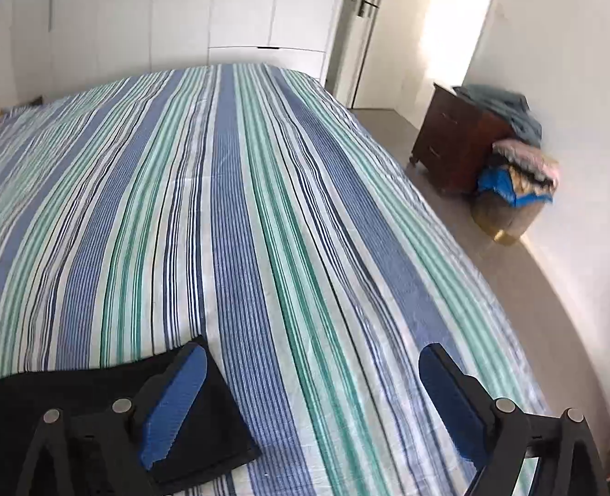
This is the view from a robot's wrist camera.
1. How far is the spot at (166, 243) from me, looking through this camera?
Roughly 347 millimetres.
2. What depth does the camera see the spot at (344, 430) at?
Roughly 225 millimetres.
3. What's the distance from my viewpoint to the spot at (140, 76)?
Roughly 944 millimetres.
